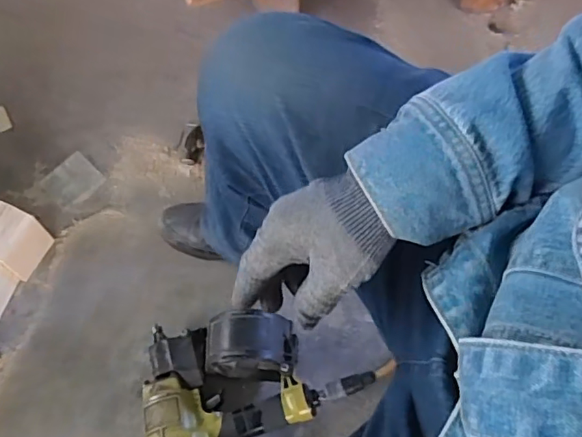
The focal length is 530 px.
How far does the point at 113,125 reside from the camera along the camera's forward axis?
3.632ft

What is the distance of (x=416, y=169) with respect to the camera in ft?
1.174

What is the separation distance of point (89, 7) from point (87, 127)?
0.372m

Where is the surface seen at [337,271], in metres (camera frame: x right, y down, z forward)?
(0.032, 0.038, 0.372)

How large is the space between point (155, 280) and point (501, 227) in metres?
0.698

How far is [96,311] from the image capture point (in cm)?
91.1

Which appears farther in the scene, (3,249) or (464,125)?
(3,249)

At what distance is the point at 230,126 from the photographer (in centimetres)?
50.1

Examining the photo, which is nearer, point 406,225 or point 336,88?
point 406,225

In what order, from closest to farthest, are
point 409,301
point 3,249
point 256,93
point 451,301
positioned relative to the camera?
point 451,301
point 409,301
point 256,93
point 3,249

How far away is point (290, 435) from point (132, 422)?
0.829ft

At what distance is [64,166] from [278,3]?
0.582m

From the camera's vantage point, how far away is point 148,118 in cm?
110.9

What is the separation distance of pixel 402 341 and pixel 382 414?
70 millimetres

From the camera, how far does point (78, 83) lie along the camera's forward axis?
1116 mm

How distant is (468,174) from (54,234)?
86.3 centimetres

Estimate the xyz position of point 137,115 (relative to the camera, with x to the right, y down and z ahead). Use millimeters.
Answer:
(-321, -215, 1112)

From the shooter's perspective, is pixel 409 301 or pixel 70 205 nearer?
pixel 409 301

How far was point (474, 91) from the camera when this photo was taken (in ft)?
1.203

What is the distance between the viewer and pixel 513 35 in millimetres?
1154

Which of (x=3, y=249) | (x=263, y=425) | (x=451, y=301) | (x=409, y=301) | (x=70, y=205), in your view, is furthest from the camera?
(x=70, y=205)

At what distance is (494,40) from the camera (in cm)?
116.9

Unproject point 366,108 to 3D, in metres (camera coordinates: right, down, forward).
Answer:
(0.063, -0.092, 0.454)
